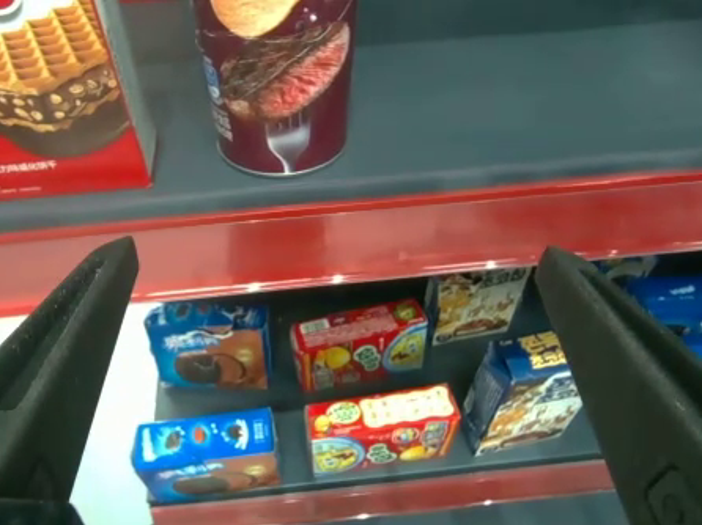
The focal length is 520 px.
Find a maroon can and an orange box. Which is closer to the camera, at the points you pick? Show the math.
Maroon can: at (273, 41), depth ≈ 19.2 cm
Orange box: at (370, 431), depth ≈ 46.8 cm
Comparison: 19.2 < 46.8
Answer: maroon can
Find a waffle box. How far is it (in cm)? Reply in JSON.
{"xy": [7, 95], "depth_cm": 19.6}
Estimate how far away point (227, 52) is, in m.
0.199
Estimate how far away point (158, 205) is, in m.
0.228
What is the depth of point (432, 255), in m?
0.245
